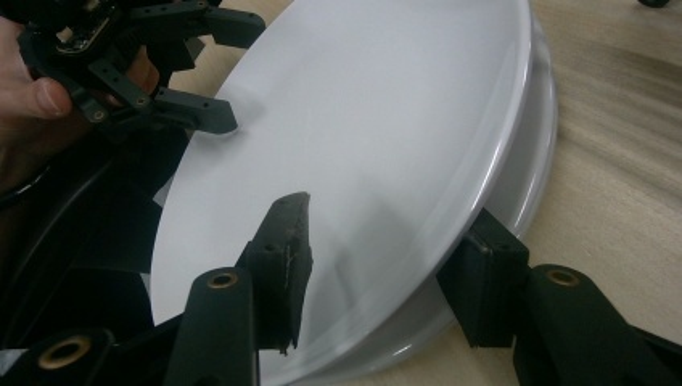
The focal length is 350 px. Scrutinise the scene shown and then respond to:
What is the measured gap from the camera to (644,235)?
0.10m

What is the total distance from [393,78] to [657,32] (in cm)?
8.9

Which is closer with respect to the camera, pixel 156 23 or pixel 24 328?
pixel 156 23

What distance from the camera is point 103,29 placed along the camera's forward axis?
0.684ft

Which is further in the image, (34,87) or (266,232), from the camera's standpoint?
(34,87)

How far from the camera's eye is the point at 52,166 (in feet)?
0.85

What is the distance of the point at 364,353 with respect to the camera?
0.327 ft

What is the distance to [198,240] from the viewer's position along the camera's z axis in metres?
0.18

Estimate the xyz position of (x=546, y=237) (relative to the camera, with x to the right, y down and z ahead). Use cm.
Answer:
(6.6, 1.4, 11.2)

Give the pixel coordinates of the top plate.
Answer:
(362,121)

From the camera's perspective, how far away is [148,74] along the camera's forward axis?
256 mm

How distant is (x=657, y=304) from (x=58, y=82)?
0.28 metres

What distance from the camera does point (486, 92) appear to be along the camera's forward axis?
0.09 m

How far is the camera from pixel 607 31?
12.3 cm

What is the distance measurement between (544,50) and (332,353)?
9.8 cm

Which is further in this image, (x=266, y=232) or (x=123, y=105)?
(x=123, y=105)

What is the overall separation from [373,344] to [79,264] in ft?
1.15

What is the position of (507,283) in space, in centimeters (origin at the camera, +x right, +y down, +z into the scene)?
(3.3, 1.8, 6.9)
